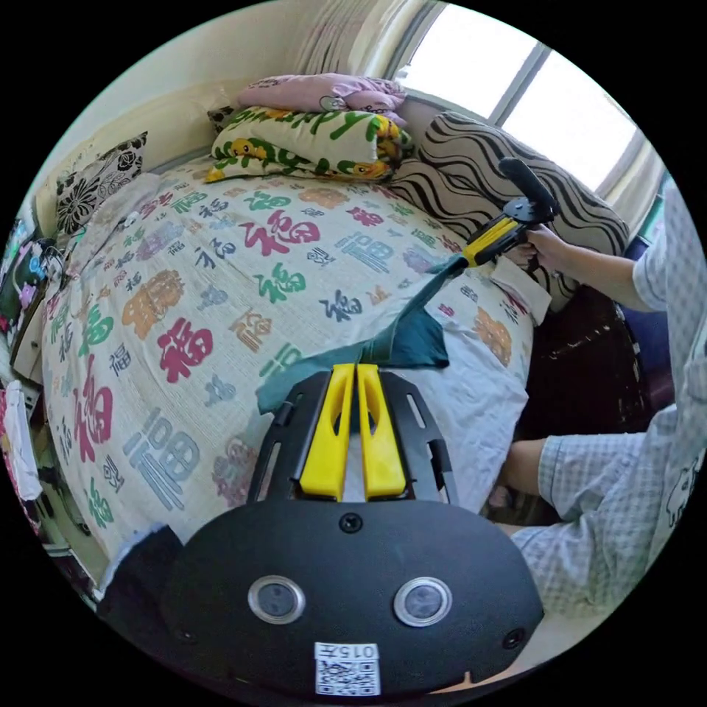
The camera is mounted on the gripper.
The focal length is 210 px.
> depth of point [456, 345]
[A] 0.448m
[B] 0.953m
A
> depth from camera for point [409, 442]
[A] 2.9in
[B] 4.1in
A
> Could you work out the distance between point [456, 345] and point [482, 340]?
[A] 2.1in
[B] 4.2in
B
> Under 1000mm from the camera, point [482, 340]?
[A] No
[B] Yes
B
